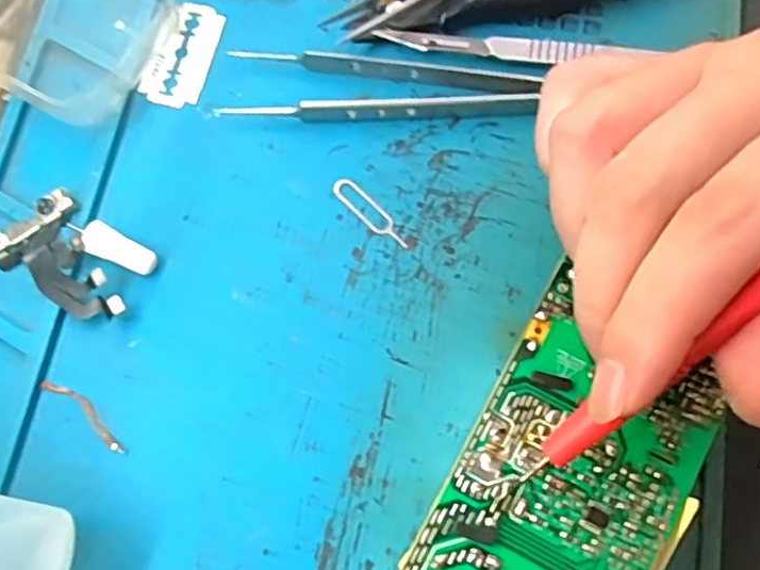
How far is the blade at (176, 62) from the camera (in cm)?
23.9
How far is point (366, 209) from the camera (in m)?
0.219
